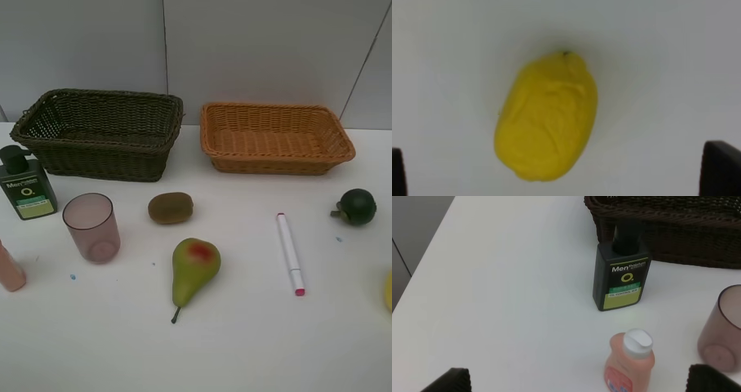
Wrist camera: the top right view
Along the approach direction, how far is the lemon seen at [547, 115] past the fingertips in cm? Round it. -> 11
